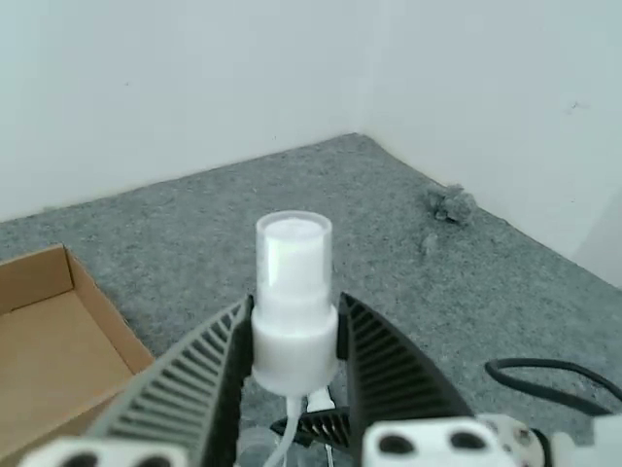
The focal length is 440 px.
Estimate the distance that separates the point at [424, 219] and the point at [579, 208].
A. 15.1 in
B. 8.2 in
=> B. 8.2 in
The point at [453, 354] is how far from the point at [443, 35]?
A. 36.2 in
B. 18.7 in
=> B. 18.7 in
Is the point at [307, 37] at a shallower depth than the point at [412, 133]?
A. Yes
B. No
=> A. Yes
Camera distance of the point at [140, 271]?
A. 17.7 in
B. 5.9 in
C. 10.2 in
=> A. 17.7 in
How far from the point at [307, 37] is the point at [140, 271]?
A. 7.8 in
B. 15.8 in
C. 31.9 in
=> B. 15.8 in
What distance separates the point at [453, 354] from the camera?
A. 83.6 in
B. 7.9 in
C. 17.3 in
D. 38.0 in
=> C. 17.3 in
